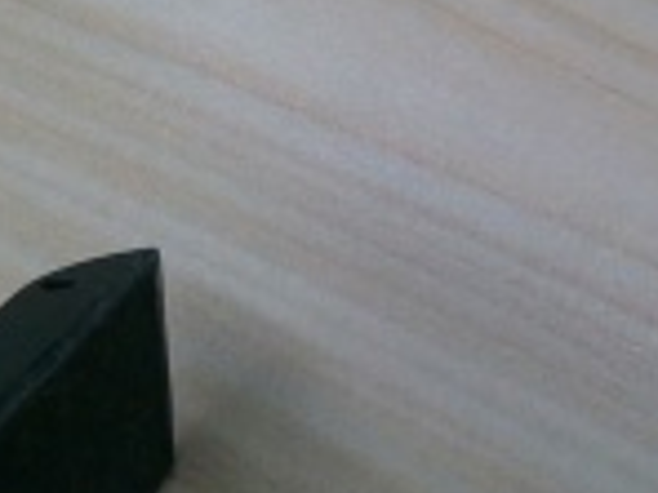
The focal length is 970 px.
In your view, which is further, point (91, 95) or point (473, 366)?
point (91, 95)

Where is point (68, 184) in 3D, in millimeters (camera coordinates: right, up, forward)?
(-31, 8, 124)

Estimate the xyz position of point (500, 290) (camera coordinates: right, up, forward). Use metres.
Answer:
(0.020, -0.005, 0.110)

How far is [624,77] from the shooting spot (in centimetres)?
12.2

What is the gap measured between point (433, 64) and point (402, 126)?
11 millimetres

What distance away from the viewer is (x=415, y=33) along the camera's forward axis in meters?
0.13

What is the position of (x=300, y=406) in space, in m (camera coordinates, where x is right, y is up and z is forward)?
(-0.003, -0.017, 0.107)

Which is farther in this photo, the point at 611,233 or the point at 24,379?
the point at 611,233

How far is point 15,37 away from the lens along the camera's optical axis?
0.14 metres

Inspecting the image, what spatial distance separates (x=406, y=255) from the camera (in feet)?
0.37

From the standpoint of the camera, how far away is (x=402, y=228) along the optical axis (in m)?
0.12

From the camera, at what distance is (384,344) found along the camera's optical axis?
0.11 meters

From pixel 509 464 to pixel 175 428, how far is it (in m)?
0.04

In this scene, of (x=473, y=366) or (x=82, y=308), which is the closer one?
(x=82, y=308)

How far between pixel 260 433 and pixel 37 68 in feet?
0.20

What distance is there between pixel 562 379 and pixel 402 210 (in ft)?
0.09

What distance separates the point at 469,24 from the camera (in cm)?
12.9

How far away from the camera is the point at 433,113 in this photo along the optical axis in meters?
0.12

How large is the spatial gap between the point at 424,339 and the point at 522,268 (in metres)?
0.01

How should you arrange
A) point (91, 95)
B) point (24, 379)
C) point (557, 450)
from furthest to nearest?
point (91, 95) → point (557, 450) → point (24, 379)

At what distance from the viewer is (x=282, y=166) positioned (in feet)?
0.40

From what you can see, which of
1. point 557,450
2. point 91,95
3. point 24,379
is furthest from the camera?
point 91,95
